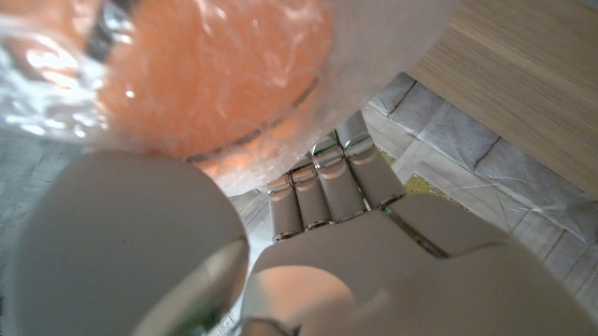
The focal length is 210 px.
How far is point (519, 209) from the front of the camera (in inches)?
13.91

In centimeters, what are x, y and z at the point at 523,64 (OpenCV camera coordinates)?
(27.4, -12.0, 24.9)

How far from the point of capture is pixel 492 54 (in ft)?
0.878

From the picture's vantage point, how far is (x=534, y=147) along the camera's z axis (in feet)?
1.104

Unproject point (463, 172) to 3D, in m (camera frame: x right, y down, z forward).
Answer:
(0.316, -0.002, 0.388)

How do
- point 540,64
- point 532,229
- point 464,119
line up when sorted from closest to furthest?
point 540,64, point 532,229, point 464,119

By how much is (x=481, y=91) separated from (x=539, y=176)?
177 millimetres

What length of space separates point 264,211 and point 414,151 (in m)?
0.353

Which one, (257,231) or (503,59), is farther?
(257,231)

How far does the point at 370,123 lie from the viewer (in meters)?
0.465

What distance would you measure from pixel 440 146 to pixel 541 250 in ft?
0.691

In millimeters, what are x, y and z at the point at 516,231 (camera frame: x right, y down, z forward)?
(369, 89, 347)

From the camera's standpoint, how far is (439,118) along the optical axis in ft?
1.369

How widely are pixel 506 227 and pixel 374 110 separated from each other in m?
0.302

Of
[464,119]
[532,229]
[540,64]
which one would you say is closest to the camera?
[540,64]

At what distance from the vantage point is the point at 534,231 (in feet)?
1.121

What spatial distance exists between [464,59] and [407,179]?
0.658 ft

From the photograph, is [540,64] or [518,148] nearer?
[540,64]

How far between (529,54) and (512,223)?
0.253 metres

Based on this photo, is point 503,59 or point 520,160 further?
point 520,160

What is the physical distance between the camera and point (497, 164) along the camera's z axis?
1.233 ft

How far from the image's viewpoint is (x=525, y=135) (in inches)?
13.11

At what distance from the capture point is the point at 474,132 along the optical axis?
395 millimetres
